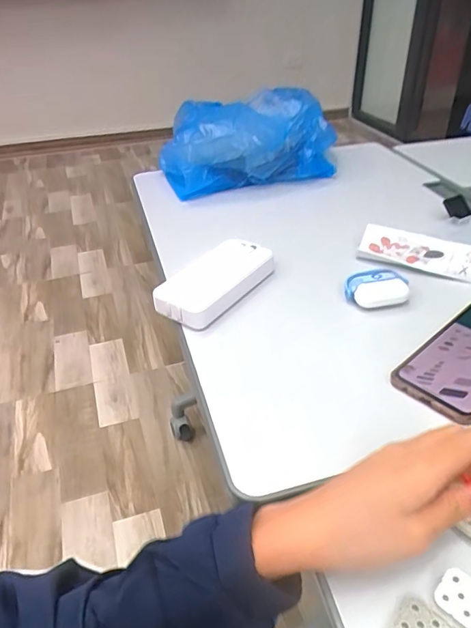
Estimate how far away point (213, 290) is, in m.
0.532
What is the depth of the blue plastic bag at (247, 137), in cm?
82.4
